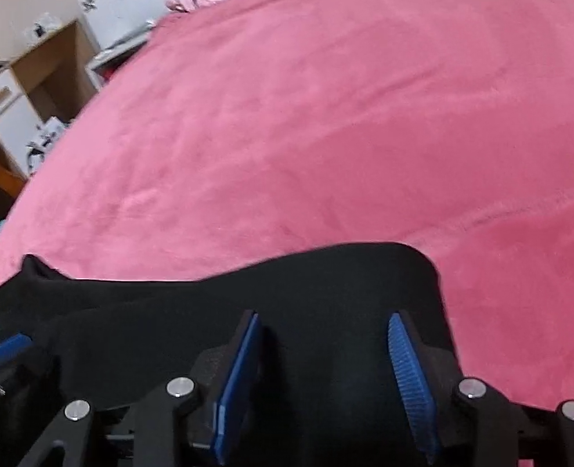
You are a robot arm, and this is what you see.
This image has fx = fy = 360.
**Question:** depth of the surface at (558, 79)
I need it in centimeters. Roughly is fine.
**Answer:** 24 cm

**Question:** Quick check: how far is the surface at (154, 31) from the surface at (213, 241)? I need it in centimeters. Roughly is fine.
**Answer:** 120 cm

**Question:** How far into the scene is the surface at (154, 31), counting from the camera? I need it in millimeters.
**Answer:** 1077 mm

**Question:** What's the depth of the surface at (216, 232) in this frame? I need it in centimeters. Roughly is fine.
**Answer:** 23 cm

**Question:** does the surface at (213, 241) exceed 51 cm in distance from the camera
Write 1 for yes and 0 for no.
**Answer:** 0

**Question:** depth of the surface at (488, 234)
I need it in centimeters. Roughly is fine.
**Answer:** 17 cm

